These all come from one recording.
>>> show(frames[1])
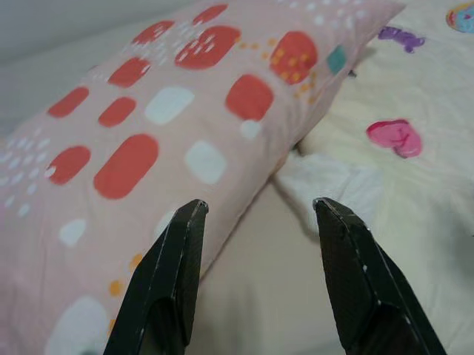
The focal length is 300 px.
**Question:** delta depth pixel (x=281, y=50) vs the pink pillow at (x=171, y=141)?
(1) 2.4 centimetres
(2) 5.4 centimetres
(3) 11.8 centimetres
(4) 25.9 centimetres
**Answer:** 2

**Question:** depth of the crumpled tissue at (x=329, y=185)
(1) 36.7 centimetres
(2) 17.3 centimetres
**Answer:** 1

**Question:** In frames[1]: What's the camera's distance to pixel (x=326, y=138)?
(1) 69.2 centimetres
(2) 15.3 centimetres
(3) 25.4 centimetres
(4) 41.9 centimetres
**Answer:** 4

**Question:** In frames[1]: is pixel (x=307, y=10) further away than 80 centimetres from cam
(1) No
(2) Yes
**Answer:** 1

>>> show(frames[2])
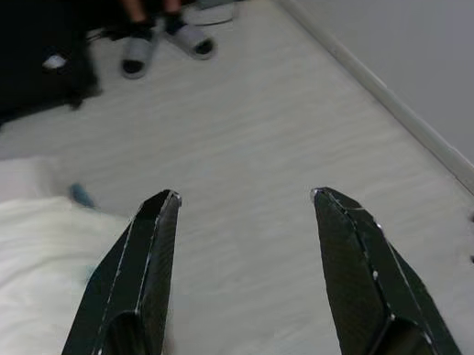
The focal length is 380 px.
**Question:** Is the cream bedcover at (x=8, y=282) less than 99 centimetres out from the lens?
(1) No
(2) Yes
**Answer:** 2

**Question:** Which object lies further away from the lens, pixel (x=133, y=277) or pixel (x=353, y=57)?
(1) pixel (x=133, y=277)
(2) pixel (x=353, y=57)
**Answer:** 2

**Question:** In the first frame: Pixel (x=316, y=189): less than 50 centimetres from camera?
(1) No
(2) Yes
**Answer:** 2

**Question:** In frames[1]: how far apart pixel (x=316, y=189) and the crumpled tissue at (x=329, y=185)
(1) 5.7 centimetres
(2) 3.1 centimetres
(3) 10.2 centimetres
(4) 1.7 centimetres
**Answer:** 4

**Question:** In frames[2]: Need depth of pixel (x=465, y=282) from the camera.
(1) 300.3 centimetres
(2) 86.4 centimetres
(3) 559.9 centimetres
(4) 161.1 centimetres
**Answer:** 2

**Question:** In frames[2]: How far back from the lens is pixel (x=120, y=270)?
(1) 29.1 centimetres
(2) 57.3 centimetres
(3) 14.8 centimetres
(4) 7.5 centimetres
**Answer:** 4

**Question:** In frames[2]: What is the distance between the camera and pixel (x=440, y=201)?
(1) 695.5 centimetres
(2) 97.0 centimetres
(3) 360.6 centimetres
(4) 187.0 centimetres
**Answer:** 2

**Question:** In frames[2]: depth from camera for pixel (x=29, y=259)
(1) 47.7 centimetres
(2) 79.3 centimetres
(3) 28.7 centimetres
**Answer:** 1

